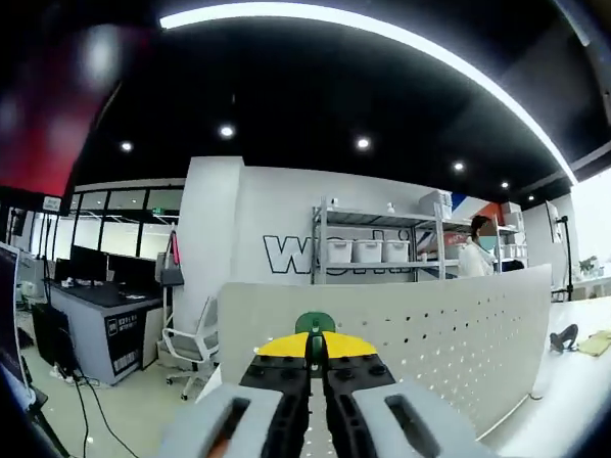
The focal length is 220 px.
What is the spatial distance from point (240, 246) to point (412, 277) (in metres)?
2.353

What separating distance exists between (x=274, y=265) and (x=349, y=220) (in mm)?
1061

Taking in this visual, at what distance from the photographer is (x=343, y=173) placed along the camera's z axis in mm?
3036

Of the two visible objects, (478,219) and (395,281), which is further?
(395,281)

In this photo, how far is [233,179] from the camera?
247.4 cm

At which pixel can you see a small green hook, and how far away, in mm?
[315, 324], 119 mm

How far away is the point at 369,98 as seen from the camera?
7.015 ft

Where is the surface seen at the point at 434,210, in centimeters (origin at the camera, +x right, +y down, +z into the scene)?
(163.4, -24.5, 238.0)

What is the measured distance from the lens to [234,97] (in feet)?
7.124

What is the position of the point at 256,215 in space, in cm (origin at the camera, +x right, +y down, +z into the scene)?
(-61.7, -17.6, 269.7)

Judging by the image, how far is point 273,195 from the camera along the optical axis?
279.1 centimetres

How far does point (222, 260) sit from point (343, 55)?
252.9 centimetres

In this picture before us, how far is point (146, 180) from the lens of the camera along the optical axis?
3014 millimetres

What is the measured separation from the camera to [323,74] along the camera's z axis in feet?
6.198

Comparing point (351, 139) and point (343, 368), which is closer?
point (343, 368)

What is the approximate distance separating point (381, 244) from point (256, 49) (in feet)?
8.071

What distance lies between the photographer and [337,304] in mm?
193
